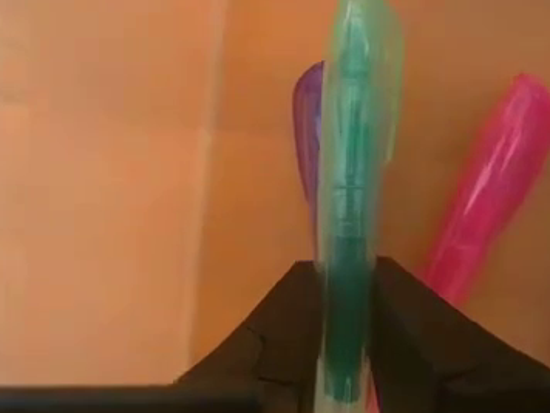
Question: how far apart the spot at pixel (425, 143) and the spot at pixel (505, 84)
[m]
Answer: 0.022 m.

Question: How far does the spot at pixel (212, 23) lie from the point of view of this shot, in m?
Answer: 0.133 m.

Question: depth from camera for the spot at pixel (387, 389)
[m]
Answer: 0.085 m.

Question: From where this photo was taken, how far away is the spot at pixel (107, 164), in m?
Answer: 0.151 m.

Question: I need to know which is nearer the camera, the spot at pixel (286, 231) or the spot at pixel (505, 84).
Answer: The spot at pixel (505, 84).

